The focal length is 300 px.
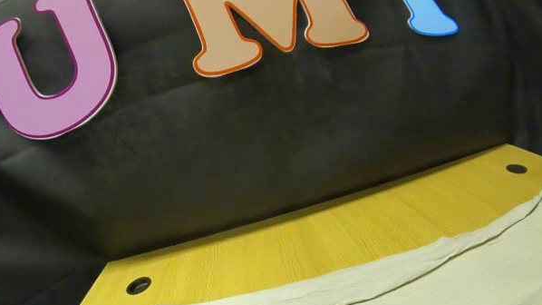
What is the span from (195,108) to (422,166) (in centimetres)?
49.5

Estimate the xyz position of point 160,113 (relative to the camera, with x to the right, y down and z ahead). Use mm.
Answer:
(-171, -75, 437)

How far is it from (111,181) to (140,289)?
232mm

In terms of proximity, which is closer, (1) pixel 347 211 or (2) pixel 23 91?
(2) pixel 23 91

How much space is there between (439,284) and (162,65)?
0.50m

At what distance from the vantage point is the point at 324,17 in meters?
0.45

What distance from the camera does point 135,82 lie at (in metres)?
0.41

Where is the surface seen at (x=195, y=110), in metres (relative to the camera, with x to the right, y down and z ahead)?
(-0.117, -0.079, 0.449)

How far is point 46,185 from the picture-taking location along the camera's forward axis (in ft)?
1.35

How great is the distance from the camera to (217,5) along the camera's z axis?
40.4cm

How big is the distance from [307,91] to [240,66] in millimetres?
119

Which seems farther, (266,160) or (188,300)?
(266,160)

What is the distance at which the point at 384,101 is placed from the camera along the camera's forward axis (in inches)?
20.43

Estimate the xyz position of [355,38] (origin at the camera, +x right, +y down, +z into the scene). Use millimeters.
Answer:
(158, -238, 476)

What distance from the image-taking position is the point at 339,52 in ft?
1.56

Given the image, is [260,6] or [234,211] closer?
[260,6]

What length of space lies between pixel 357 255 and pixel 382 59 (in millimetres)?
394

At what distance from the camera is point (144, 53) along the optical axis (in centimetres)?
40.2

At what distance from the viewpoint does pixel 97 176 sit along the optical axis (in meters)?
0.44

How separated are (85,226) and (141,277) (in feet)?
0.53

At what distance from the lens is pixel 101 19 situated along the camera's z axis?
0.37 m
